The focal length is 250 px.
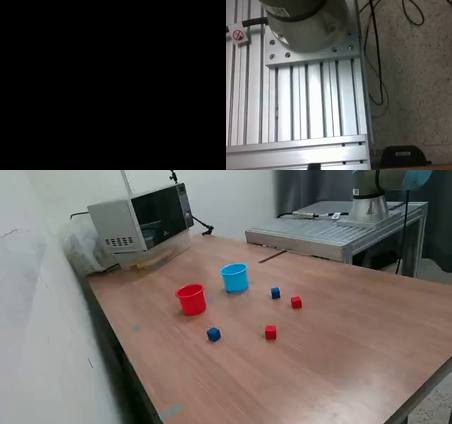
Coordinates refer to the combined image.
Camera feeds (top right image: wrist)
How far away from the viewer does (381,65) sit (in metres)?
1.271

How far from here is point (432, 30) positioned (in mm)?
1272

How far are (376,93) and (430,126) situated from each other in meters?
0.288

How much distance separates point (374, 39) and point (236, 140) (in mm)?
969

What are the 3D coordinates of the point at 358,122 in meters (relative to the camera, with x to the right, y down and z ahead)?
(0.035, 0.067, 0.450)

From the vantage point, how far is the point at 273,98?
1.584 feet

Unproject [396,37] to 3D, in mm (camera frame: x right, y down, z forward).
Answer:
(295, -248, 1296)

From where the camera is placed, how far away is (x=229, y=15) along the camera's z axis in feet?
1.809

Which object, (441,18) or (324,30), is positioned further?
(441,18)

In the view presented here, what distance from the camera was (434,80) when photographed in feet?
3.972

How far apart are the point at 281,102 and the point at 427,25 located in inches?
40.83

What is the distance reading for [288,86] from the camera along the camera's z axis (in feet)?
1.587

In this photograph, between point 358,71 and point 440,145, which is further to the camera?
point 440,145

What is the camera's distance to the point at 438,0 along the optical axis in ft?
4.287

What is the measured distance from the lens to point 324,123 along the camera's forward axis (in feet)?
1.510

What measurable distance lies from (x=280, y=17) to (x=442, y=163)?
101.5 centimetres

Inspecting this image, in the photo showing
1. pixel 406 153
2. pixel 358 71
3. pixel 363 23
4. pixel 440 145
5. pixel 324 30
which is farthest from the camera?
pixel 363 23
